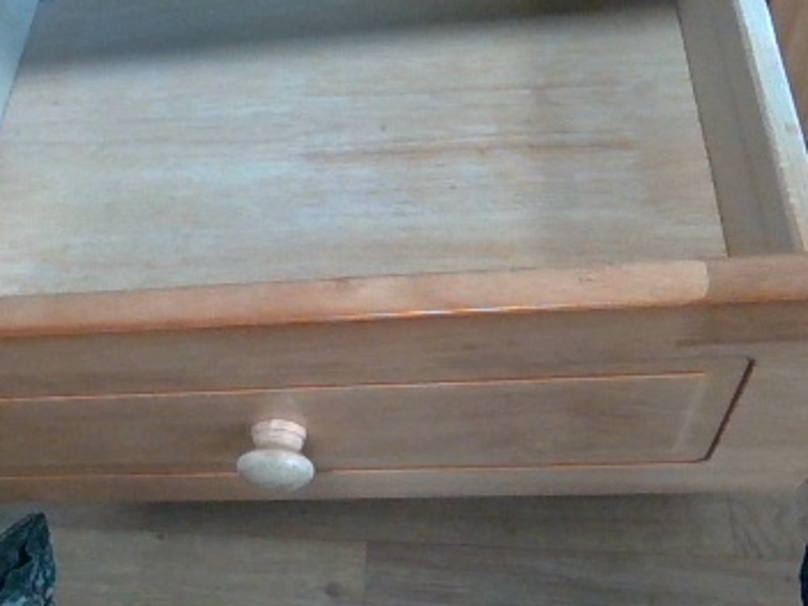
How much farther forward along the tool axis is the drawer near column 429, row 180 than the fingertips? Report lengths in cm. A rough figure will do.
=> Approx. 29 centimeters.
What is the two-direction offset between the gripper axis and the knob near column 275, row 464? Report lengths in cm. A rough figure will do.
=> The alignment correction needed for the knob near column 275, row 464 in the tool frame is 3 centimeters to the left and 11 centimeters down.
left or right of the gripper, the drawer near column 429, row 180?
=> Right!
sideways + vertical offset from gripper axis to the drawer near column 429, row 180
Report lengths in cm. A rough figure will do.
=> To center the drawer near column 429, row 180 on the tool axis, the gripper moves 3 centimeters to the right and 7 centimeters down.
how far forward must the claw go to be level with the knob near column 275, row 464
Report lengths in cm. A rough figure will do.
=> 15 centimeters or so.
